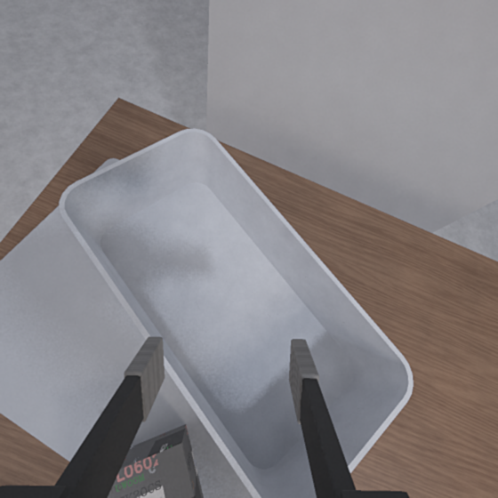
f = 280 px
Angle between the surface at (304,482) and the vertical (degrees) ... 0°
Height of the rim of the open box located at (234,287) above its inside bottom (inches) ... 3.3 inches
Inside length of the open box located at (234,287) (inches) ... 11.1 inches
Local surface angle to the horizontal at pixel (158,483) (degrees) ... 0°
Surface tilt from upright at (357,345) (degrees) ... 0°
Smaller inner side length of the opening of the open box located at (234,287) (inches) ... 5.4 inches
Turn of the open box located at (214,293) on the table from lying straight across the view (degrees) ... 51°
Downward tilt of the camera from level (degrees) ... 68°
